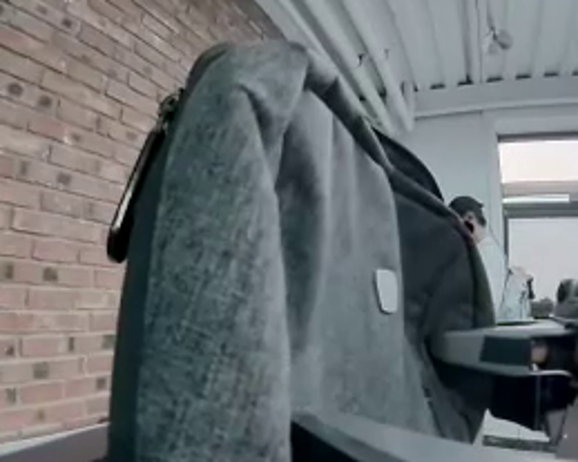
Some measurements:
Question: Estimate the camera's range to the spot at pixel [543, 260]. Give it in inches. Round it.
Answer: 103 in

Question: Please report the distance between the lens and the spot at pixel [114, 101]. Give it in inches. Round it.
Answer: 34 in

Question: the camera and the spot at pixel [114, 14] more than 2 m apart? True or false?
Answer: False

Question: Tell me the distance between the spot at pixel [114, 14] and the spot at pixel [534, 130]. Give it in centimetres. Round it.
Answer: 329 cm

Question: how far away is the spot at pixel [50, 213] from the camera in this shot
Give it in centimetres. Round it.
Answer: 69 cm

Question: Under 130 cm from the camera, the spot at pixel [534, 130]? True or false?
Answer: False

